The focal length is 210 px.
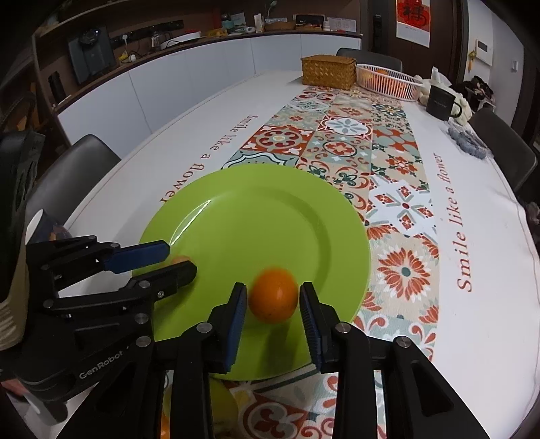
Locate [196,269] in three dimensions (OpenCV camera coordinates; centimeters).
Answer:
(-5.8, 2.8, 14.8)

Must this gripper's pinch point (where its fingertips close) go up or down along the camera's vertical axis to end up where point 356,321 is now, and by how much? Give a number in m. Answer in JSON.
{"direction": "down", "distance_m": 0.036}

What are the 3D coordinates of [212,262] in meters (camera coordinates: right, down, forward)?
(-0.057, 0.028, 0.189)

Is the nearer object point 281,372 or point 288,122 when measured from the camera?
point 281,372

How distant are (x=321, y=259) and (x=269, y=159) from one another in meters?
0.174

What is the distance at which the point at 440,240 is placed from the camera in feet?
0.596

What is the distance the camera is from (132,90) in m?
0.647

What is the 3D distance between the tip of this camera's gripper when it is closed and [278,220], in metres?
0.095

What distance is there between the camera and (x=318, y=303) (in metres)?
0.096

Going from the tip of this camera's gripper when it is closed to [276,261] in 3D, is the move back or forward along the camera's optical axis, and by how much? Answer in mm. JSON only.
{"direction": "forward", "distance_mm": 53}

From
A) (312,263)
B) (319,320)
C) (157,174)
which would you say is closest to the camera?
(319,320)

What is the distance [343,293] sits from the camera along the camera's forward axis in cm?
14.7

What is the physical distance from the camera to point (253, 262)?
0.185 metres

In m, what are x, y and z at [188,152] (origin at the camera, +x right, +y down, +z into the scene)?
(-0.152, -0.143, 0.331)

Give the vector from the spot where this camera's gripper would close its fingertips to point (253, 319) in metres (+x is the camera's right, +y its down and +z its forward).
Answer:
(-0.017, 0.031, 0.022)

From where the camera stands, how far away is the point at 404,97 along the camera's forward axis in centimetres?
47.2

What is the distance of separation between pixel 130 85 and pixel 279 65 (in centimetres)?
125.4

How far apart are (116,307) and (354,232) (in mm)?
184

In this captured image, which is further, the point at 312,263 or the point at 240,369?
the point at 312,263

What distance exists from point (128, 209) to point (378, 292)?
13.26 inches

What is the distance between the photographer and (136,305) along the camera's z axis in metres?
0.089

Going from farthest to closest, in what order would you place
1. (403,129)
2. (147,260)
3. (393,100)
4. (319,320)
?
(393,100), (403,129), (147,260), (319,320)

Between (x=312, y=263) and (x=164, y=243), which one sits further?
(x=312, y=263)

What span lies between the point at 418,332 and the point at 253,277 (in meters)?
0.156

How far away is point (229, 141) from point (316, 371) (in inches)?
13.89

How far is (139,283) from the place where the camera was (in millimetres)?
101

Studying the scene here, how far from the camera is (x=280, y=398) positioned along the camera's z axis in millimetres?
118
